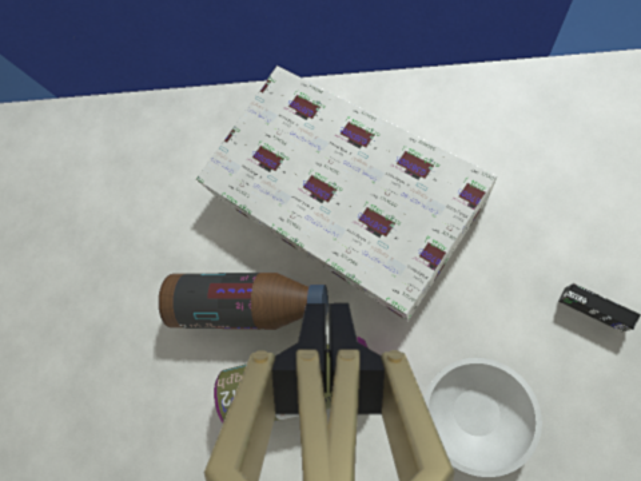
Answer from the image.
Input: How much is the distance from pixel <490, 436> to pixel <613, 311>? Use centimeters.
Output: 13.9
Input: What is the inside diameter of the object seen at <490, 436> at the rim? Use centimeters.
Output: 8.0
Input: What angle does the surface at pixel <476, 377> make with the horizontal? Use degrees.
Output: 35
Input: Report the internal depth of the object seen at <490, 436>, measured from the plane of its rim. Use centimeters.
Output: 2.6
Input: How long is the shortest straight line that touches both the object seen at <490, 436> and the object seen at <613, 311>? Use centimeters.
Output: 7.4
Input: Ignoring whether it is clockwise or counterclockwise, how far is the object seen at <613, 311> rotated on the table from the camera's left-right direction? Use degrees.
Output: 31
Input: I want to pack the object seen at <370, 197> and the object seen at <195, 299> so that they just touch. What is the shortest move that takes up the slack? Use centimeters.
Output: 1.4
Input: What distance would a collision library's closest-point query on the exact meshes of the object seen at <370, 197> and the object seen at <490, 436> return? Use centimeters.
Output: 5.0
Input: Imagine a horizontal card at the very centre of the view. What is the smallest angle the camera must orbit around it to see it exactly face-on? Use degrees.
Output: 20
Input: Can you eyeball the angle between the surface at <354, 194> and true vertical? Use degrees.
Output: 90
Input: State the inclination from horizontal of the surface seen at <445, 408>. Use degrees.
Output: 30
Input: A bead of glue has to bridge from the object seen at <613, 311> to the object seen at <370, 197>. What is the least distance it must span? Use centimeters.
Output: 9.5
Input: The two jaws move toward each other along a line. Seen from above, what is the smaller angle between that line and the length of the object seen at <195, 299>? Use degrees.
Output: 2
